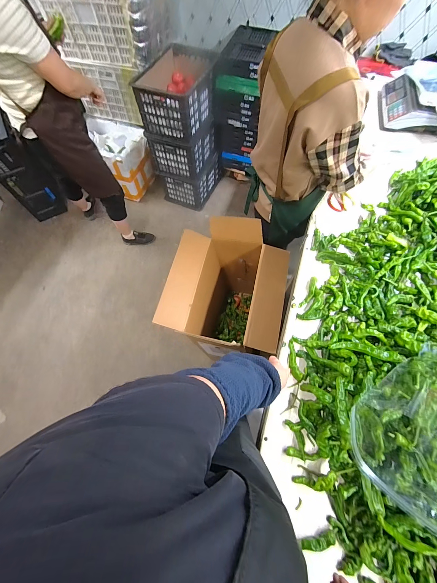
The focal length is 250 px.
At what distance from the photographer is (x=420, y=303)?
0.745 metres

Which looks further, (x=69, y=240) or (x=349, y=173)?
(x=69, y=240)

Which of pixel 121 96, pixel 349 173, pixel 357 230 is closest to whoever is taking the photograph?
pixel 349 173

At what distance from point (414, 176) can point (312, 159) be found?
56.4cm

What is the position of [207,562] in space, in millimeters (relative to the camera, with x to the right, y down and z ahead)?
(-6, 155, 142)

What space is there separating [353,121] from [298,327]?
20.78 inches

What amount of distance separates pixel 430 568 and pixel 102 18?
2.454 metres

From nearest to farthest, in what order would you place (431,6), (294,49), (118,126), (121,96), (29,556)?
(29,556) < (294,49) < (431,6) < (121,96) < (118,126)

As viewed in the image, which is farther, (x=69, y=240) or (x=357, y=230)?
(x=69, y=240)

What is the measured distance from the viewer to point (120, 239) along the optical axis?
1.861 metres

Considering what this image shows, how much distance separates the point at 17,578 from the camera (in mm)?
92

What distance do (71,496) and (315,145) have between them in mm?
742

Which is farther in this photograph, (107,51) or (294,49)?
(107,51)

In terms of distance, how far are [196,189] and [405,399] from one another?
1.728 meters

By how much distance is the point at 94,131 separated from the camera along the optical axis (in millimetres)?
1884

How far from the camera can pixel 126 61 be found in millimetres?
1474

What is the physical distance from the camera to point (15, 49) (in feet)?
2.693

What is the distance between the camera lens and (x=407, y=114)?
3.552 ft

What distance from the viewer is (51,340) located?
62.67 inches

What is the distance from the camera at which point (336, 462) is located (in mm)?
559

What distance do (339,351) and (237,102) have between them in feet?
5.279

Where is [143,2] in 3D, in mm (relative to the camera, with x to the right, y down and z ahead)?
(-388, -1493, 1262)

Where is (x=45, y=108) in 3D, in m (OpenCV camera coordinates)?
(-0.716, -0.757, 1.014)
